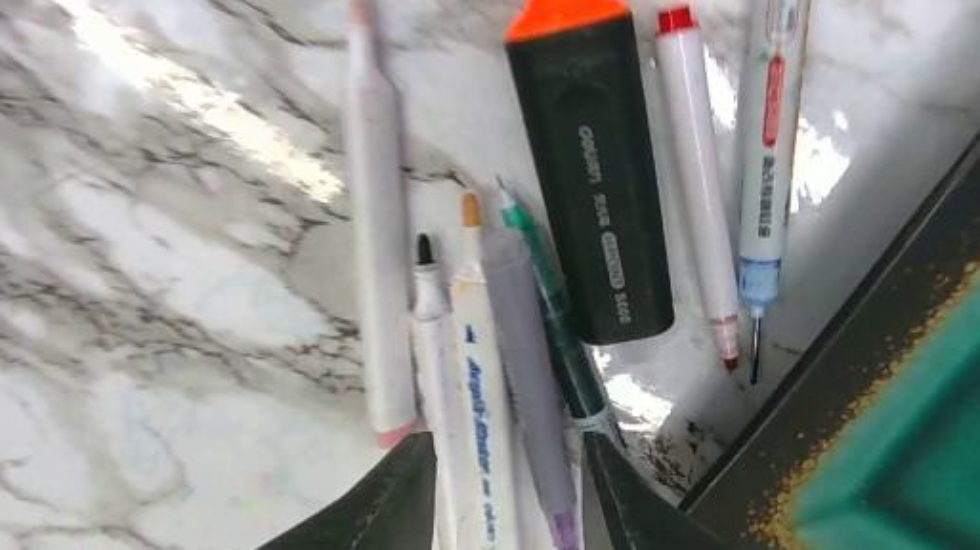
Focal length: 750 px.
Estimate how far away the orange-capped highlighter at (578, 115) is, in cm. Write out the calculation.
Real size ≈ 2.6 cm
Opposite edges: (526, 124), (645, 105)
Apparent size = sqrt((645 - 526)^2 + (124 - 105)^2) = 121 px
Depth = focal length * real size / apparent size = 750 * 2.6 / 121 = 16.1 cm
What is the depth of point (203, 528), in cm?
23.0
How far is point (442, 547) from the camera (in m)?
0.219
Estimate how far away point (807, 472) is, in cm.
18.9
